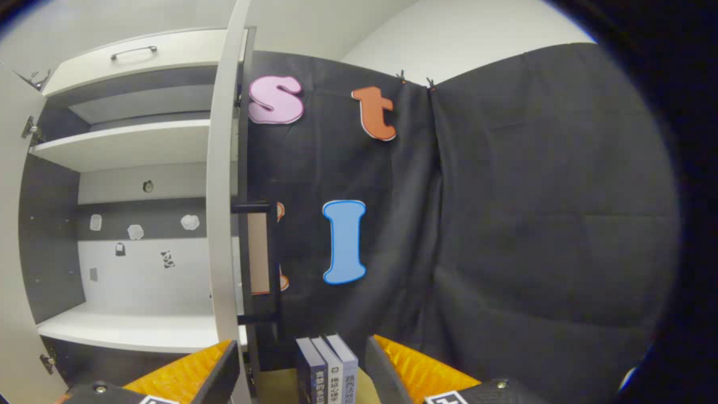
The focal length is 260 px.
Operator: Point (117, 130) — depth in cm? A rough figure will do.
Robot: 31 cm
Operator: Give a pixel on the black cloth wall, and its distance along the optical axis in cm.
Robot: (506, 222), 72 cm
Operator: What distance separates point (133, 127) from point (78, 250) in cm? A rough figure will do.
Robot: 42 cm
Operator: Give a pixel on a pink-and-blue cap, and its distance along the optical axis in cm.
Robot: I don't see a pink-and-blue cap.
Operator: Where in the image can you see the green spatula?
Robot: I can't find the green spatula in this picture.
